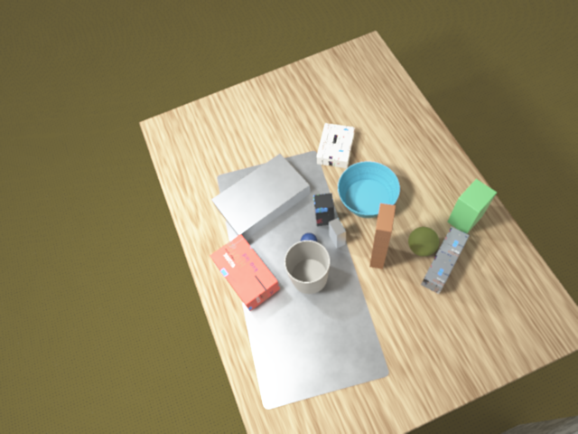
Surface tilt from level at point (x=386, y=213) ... 0°
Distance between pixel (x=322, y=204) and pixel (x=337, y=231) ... 67 mm
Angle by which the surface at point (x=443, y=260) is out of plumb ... 90°
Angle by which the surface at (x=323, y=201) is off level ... 0°
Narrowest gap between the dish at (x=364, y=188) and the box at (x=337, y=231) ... 40 mm
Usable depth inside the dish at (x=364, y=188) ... 53 mm
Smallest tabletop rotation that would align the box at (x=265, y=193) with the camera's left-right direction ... 37°
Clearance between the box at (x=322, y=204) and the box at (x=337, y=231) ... 20 mm
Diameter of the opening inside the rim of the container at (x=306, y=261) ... 92 mm
